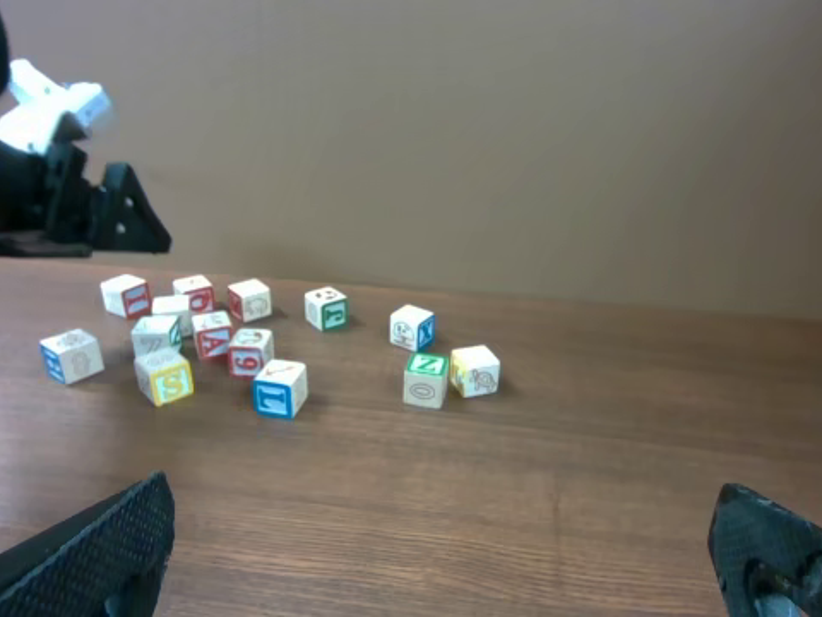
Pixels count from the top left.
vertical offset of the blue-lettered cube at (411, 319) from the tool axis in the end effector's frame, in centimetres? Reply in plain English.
The up/down move of the end effector in its own frame that lines it up with the blue-lettered cube at (411, 319) is 15.1 cm down.
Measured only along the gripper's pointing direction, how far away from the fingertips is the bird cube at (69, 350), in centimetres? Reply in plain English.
The axial distance from the jaws to the bird cube at (69, 350) is 30.0 cm.
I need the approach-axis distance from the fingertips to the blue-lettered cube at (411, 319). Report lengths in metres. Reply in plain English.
For the fingertips to be even with the blue-lettered cube at (411, 319), the arm must advance 0.386 m.
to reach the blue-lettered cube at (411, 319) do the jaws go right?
nope
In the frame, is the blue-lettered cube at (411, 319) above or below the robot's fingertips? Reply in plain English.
In the frame, the blue-lettered cube at (411, 319) is above the robot's fingertips.
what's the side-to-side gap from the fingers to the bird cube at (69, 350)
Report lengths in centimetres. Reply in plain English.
The lateral move that lines the hand up with the bird cube at (69, 350) is 29.1 cm left.
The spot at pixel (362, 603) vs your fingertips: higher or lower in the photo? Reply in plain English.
In the photo, the spot at pixel (362, 603) appears lower than the fingertips.
